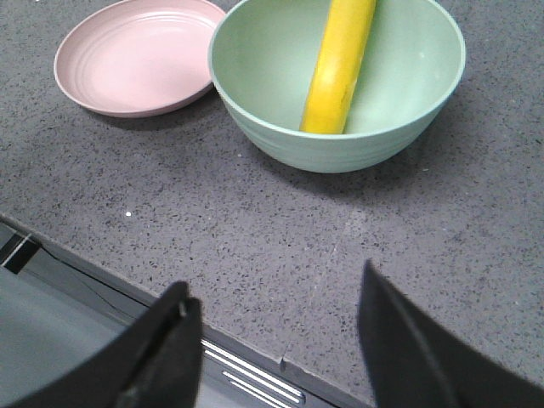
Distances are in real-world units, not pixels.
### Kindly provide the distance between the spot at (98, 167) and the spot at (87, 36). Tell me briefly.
They're about 184 mm apart.

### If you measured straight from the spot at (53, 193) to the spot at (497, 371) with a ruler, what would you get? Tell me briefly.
About 397 mm apart.

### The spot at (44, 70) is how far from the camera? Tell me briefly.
Maybe 488 mm.

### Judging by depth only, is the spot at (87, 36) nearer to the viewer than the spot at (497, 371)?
No

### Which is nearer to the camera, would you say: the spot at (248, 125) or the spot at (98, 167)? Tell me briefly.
Closer: the spot at (248, 125)

